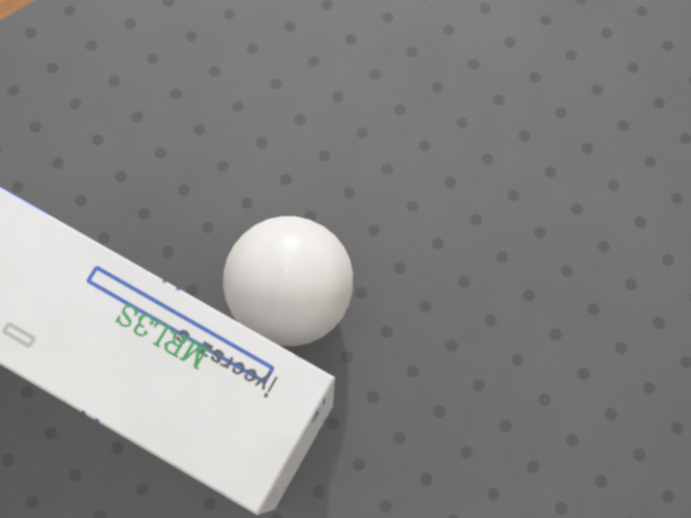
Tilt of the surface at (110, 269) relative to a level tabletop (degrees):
0°
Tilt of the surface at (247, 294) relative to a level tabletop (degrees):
43°
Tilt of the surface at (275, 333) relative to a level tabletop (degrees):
65°
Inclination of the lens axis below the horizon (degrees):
77°
